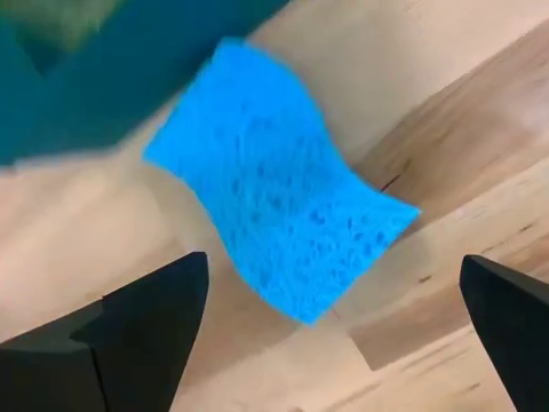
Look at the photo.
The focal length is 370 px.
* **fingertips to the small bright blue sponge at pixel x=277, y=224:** 0.050 metres
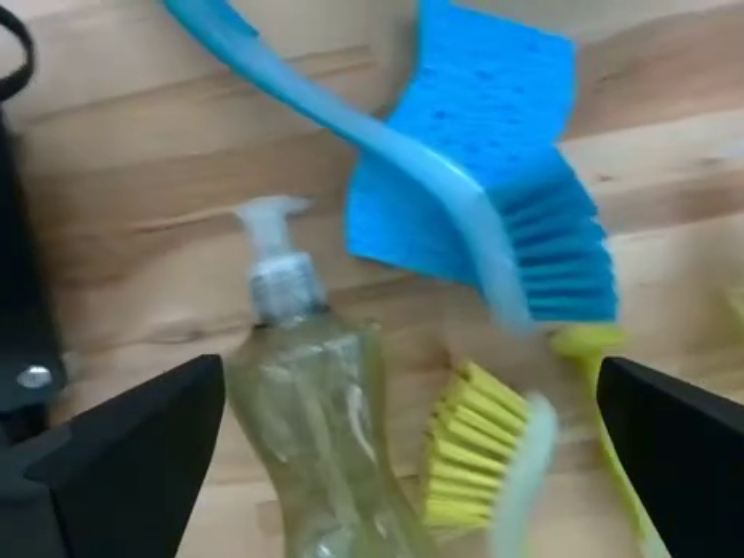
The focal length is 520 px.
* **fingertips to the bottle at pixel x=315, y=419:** 0.082 metres
